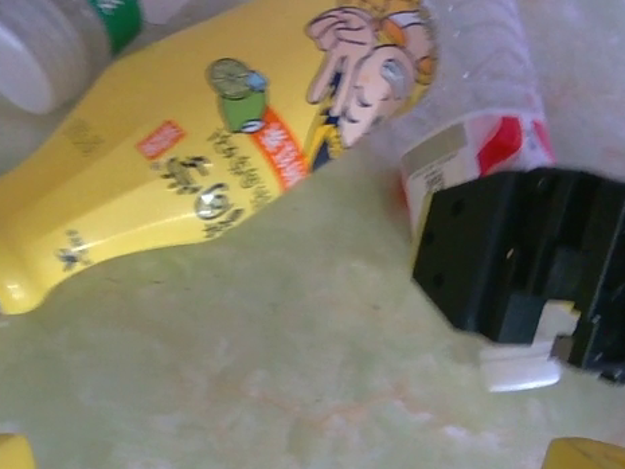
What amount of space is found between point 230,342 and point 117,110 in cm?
9.9

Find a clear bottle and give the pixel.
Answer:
[469, 105]

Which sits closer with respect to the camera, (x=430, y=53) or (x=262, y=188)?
(x=262, y=188)

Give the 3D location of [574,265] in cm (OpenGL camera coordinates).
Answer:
(8.3, -1.0, -17.2)

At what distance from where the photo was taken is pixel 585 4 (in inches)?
17.53

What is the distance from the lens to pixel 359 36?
0.623 feet

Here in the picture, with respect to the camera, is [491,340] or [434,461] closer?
[491,340]

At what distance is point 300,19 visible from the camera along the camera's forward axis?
0.605 ft

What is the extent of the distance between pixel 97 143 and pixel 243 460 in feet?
0.419

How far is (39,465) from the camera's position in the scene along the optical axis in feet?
0.536

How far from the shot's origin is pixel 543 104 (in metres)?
0.374

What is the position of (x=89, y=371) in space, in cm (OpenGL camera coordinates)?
(-7.9, -4.9, -18.0)

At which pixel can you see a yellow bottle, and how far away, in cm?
[200, 172], 16.0 cm

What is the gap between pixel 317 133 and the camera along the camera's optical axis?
0.602ft

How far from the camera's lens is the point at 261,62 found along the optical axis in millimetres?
171

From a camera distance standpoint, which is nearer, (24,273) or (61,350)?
(24,273)

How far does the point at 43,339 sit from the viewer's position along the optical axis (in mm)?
176

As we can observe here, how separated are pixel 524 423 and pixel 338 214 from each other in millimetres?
149
